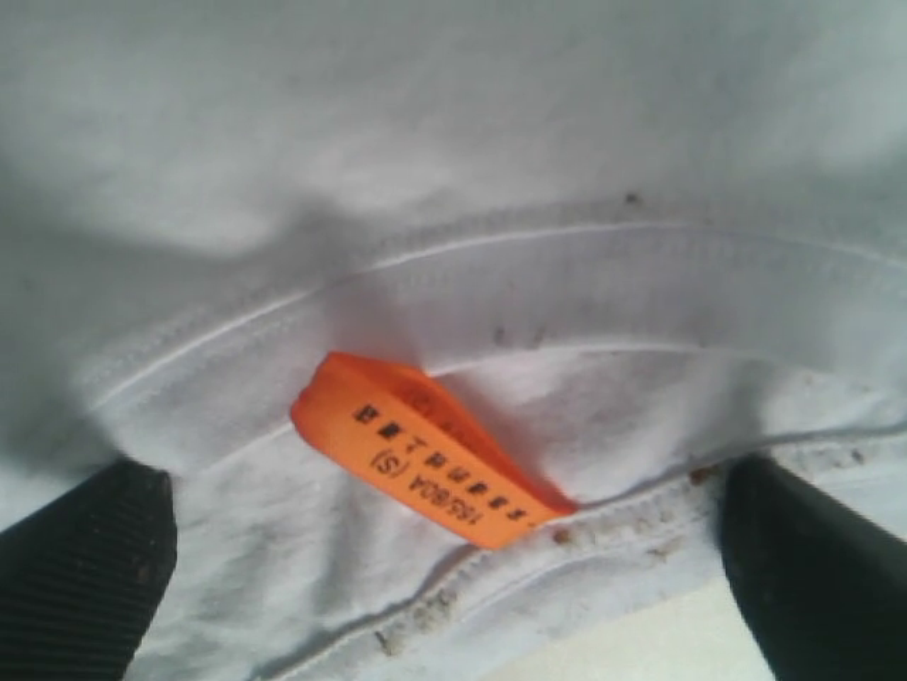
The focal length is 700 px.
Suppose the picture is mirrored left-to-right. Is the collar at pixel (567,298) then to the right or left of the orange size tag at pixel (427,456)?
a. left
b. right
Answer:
a.
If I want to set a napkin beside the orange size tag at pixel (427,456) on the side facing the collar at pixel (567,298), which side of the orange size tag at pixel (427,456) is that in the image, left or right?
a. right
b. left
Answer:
a.
